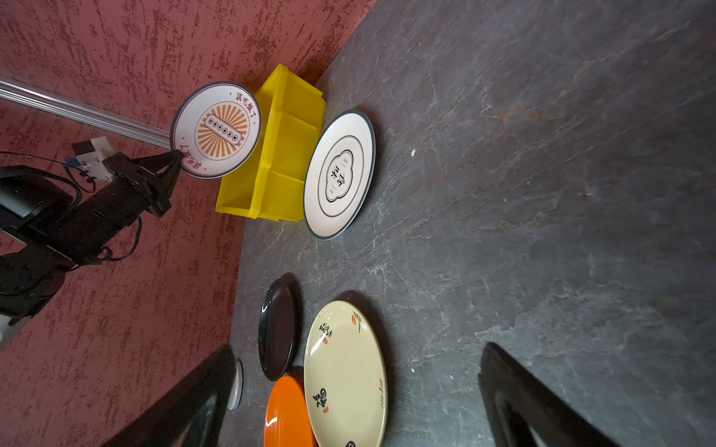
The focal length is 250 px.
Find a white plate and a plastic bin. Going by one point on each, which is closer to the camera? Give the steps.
White plate: at (214, 132), depth ≈ 47.3 cm
Plastic bin: at (262, 190), depth ≈ 39.5 cm
Comparison: 39.5 < 47.3
Closer to the camera: plastic bin
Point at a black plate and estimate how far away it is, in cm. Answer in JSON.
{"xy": [277, 320], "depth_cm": 45.0}
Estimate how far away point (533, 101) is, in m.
0.189
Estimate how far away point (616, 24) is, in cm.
15.8
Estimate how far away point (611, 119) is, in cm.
15.2
